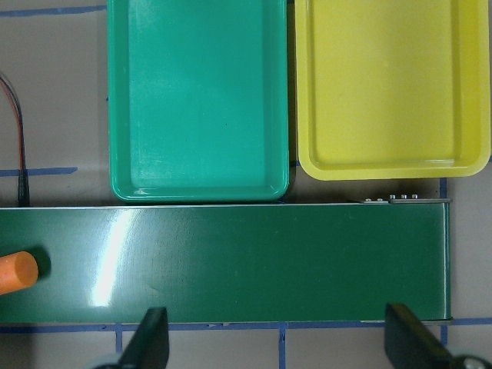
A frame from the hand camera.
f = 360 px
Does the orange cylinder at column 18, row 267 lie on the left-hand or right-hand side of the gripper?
left

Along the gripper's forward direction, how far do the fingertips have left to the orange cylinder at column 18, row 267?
~0.271 meters

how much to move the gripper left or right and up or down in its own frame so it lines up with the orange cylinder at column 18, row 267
left 0.296 meters; down 0.075 meters

